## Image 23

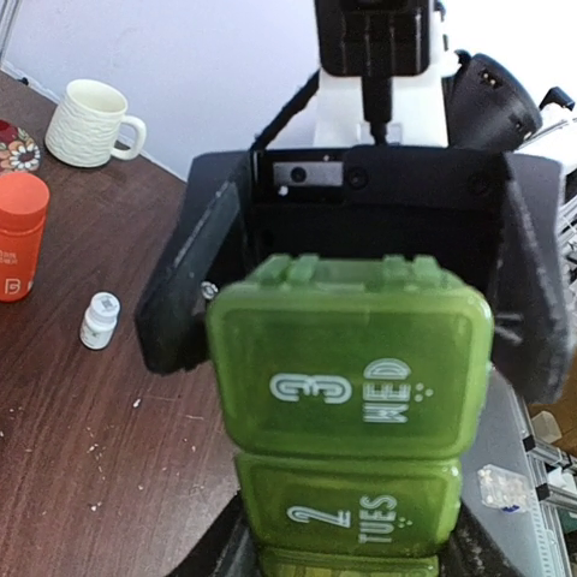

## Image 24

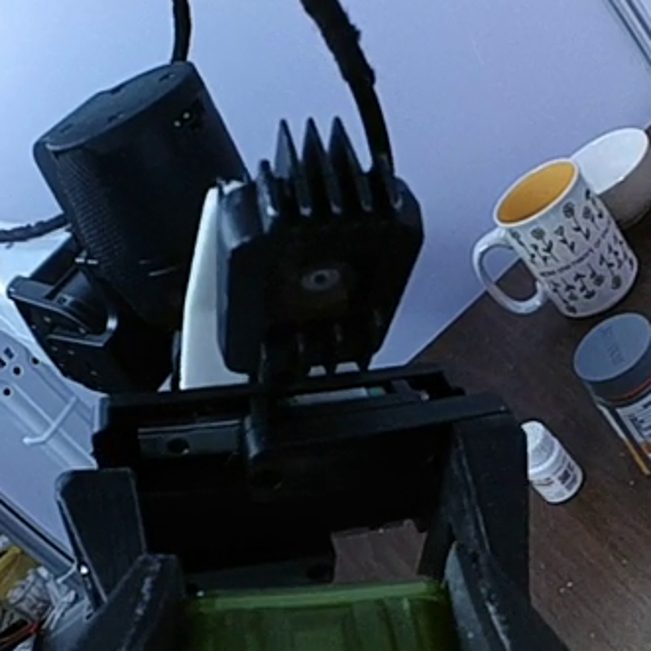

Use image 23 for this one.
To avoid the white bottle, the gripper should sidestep right.
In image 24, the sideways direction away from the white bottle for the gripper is left.
